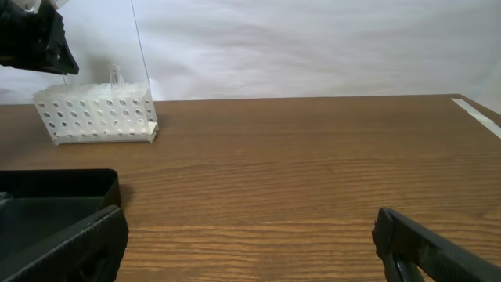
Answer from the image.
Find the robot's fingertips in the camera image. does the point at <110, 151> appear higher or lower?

The point at <110, 151> is higher in the camera image.

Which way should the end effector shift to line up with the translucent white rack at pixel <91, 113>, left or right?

That's left.

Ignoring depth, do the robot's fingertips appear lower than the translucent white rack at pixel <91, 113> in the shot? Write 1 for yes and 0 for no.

1.

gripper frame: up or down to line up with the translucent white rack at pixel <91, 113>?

Move the gripper down.

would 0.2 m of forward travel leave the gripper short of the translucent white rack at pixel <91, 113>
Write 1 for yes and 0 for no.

1

